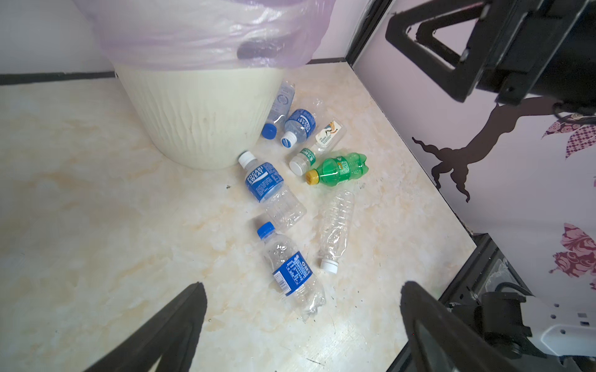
Along where the gripper points, the separation between its tips and the blue-capped bottle @ <290, 262> is 18 cm.
The arm's lateral step to align the jaws with the white-capped bottle @ <321, 143> is 5 cm to the right.
The distance from the camera to the white-capped bottle @ <321, 143> is 47 cm.
When the bottle cap @ <327, 265> and the yellow-capped green bottle @ <338, 169> are compared by distance to the fingertips, the closer is the bottle cap.
